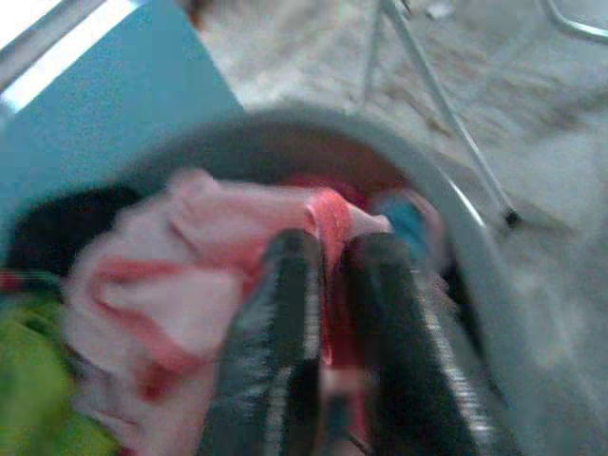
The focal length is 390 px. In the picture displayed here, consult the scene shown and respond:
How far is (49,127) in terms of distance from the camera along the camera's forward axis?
29.5 cm

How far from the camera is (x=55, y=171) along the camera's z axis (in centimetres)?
29.9

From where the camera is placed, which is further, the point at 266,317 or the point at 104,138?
the point at 104,138

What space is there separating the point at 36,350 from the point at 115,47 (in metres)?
0.246

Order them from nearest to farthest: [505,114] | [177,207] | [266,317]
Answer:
[266,317] → [177,207] → [505,114]

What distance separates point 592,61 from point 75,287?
1.124 m

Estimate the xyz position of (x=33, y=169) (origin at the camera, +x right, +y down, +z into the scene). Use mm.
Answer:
(-207, -44, 289)

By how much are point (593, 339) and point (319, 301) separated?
29.25 inches

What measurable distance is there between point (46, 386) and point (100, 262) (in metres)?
0.069

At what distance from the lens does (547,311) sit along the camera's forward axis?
2.189ft

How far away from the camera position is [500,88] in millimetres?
951

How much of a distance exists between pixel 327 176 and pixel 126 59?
221 mm

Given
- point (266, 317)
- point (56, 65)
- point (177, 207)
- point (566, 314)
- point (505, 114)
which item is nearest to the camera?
point (266, 317)

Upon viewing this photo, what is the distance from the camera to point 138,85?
337 mm

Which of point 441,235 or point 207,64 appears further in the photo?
point 207,64

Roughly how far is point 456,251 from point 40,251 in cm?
25.6

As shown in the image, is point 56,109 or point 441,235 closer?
point 441,235

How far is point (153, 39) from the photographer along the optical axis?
0.341m

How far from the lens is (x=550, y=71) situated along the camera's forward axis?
0.920 metres

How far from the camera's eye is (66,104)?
0.301 metres

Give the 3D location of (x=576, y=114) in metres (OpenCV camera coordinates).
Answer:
(0.596, -0.251, 0.844)

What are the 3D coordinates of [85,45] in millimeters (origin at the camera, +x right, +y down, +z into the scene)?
(-177, -146, 305)

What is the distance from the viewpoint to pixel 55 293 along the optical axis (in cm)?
24.6
